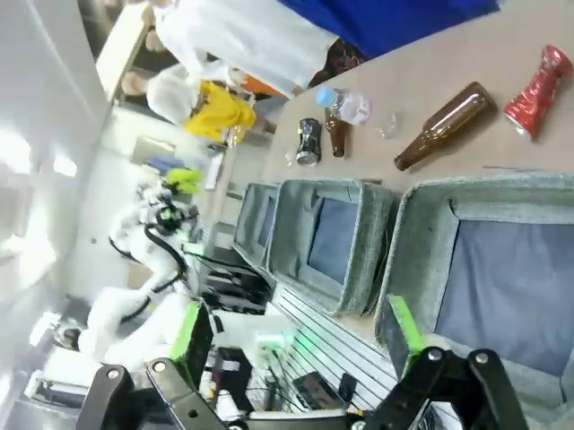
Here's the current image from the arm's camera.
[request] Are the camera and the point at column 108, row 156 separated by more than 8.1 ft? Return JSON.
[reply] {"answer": true}
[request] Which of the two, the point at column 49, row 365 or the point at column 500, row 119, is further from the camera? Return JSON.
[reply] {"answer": "point at column 49, row 365"}
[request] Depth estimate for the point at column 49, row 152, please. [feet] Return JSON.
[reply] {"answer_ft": 9.9}
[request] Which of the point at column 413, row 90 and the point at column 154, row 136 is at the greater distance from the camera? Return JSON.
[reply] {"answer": "point at column 154, row 136"}
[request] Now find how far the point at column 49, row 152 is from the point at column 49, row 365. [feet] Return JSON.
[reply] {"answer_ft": 8.8}
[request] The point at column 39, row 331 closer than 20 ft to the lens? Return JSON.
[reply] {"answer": true}
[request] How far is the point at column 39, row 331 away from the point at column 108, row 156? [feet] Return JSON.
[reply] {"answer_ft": 10.9}
